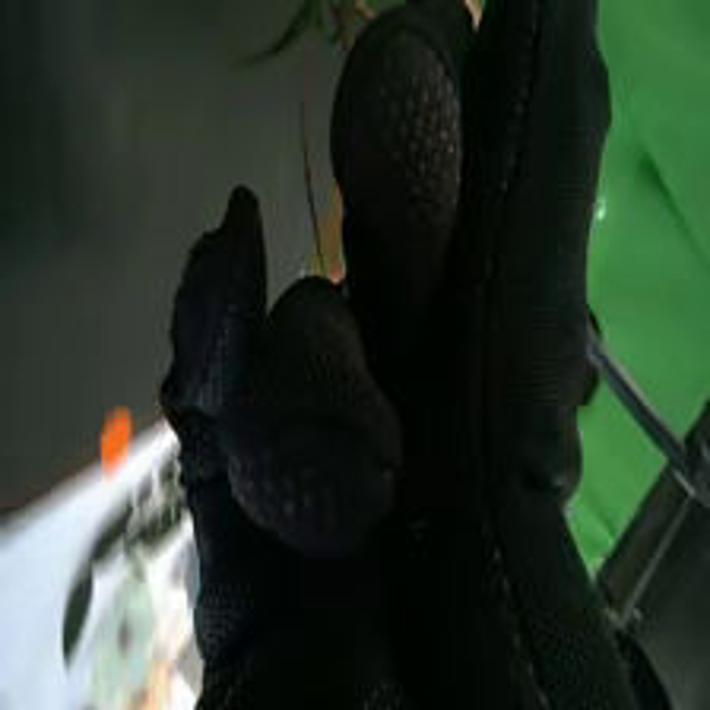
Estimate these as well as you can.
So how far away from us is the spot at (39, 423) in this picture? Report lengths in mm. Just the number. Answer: 125
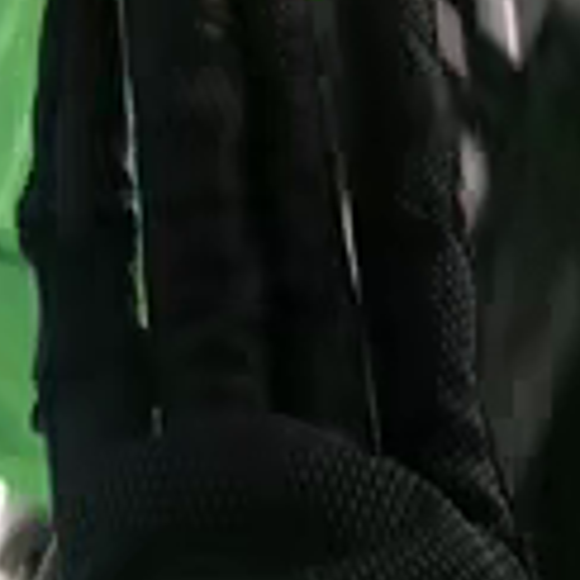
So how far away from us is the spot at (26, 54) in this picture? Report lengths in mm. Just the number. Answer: 1120
